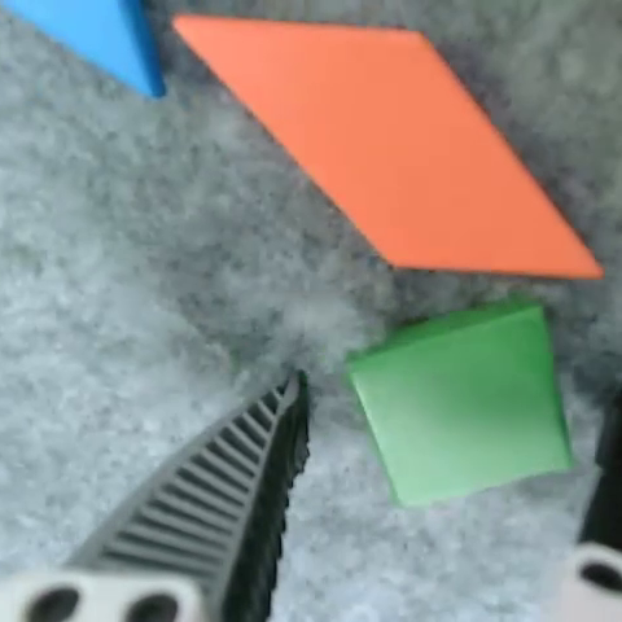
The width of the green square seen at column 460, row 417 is 3.3 centimetres.
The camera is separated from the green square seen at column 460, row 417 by 10.3 centimetres.
